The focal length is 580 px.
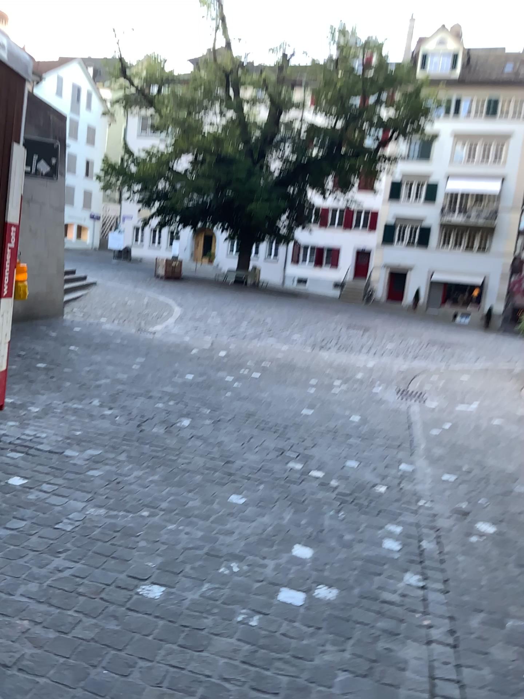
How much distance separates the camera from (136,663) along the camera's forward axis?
6.12ft

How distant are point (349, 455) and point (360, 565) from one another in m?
1.69

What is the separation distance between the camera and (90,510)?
2916 millimetres

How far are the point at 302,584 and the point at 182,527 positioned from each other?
69 cm

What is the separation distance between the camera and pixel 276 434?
4.67 m

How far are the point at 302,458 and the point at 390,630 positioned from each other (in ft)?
6.45

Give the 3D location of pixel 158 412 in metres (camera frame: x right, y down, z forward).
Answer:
(-0.83, 0.57, 4.68)

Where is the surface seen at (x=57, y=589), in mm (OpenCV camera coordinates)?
(-779, 948, 2225)

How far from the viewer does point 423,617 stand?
7.98 feet

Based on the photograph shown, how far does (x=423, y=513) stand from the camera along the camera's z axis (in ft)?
11.7

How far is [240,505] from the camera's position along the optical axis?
10.7ft

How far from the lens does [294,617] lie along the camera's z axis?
89.7 inches

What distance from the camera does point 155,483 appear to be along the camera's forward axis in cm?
339

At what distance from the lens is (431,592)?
264cm

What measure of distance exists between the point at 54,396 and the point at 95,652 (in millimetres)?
3176

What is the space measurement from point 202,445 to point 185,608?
1954mm

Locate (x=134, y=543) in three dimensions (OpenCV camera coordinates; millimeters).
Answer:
(-580, 918, 2652)
